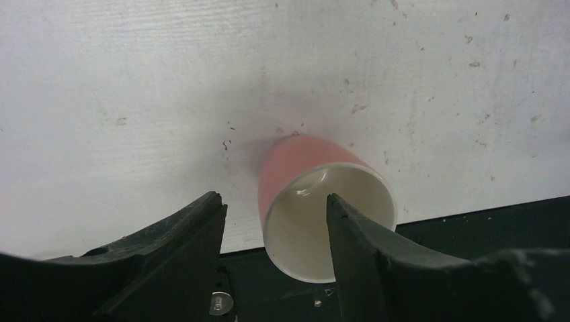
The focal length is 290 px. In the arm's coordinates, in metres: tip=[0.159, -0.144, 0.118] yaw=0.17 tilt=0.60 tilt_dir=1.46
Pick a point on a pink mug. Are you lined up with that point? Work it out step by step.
Pink mug: pixel (311, 169)
Where the gripper would land if lowered vertically: (270, 188)
Offset right in the image ≈ 0.021 m
Offset up in the image ≈ 0.012 m
Image right, in the arm's axes = (cos(yaw), sin(yaw)) = (cos(0.17), sin(0.17)) = (0.986, 0.169)
Image up, in the arm's axes = (-sin(yaw), cos(yaw)) = (-0.169, 0.986)
Move = offset right · image right + offset up · image up = 0.021 · (0.986, 0.169) + 0.012 · (-0.169, 0.986) = (0.019, 0.015) m
New position = tip + move = (0.159, -0.144) + (0.019, 0.015) = (0.178, -0.129) m
Distance to move = √(0.019² + 0.015²) = 0.024 m
Lined up (within 0.02 m)? 0.024 ≥ 0.02, so no
